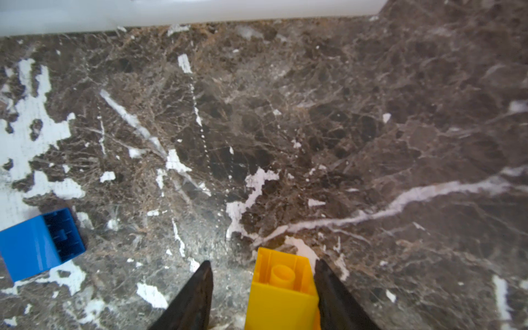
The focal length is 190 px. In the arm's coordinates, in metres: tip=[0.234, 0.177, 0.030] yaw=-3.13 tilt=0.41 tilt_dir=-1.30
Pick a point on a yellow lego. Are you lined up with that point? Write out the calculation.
Yellow lego: at (283, 294)
Going straight down, the gripper lands at: (260, 271)
Error right in the picture ≈ 0.011 m
Error up in the picture ≈ -0.001 m
Picture right, in the arm's axes = (cos(yaw), sin(yaw)) = (cos(-3.13), sin(-3.13)) = (-1.000, -0.012)
Picture up, in the arm's axes = (-sin(yaw), cos(yaw)) = (0.012, -1.000)
Move = error right × picture right + error up × picture up = 0.011 × (-1.000, -0.012) + (-0.001) × (0.012, -1.000) = (-0.011, 0.001) m
Goal = tip + move = (0.234, 0.177) + (-0.011, 0.001) = (0.223, 0.178) m
Length of the move = √((-0.011)² + 0.001²) = 0.011 m
Lined up (within 0.02 m)? 0.011 < 0.02, so yes
